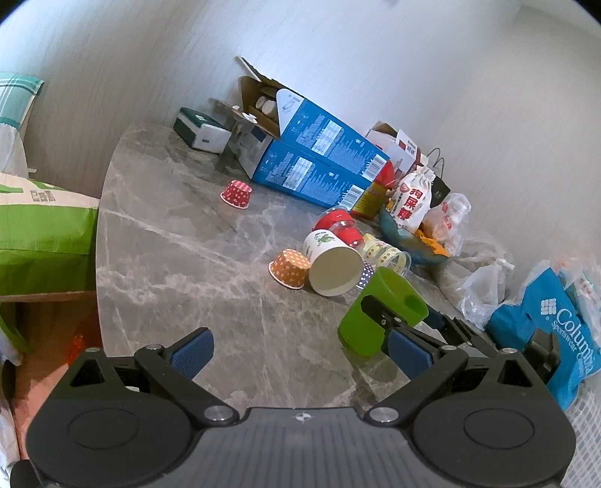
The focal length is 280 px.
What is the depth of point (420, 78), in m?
0.841
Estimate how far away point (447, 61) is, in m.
0.819
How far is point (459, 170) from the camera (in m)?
1.039
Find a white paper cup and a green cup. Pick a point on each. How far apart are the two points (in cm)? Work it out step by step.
White paper cup: pixel (337, 266), depth ≈ 34.4 cm
Green cup: pixel (361, 334), depth ≈ 28.4 cm
Offset across the image ≈ 7.4 cm
Depth offset = 34.4 - 28.4 = 6.0 cm
Straight-line distance = sqrt(offset across the image^2 + depth offset^2) = sqrt(7.4^2 + 6.0^2) = 9.5 cm
